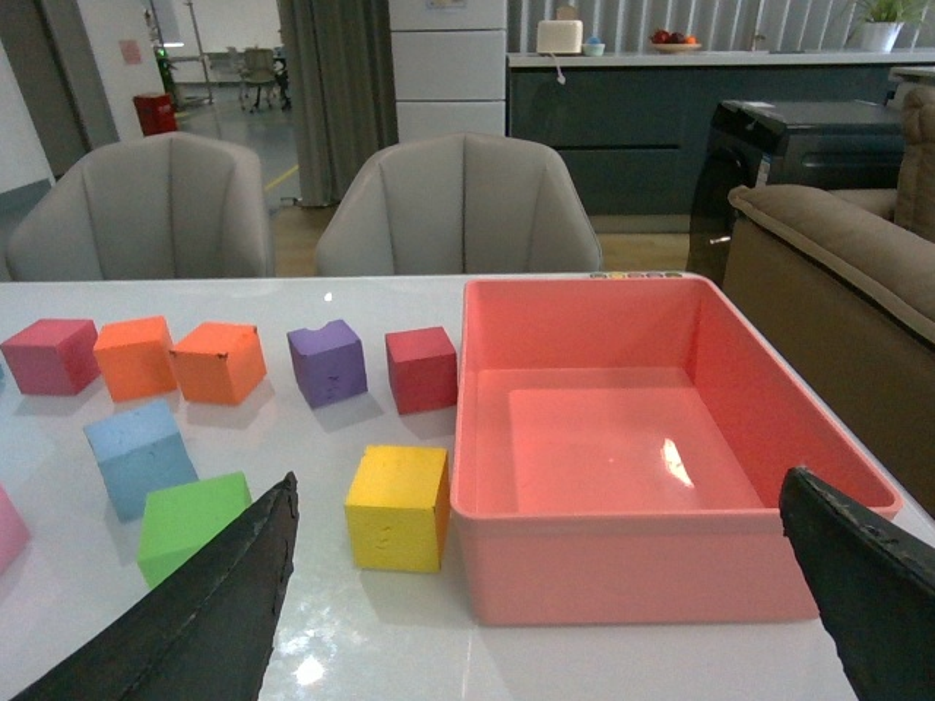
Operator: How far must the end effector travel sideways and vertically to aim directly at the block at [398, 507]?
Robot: Just 5 centimetres to the left and 20 centimetres down.
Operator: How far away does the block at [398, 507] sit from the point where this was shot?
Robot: It's about 37 centimetres away.
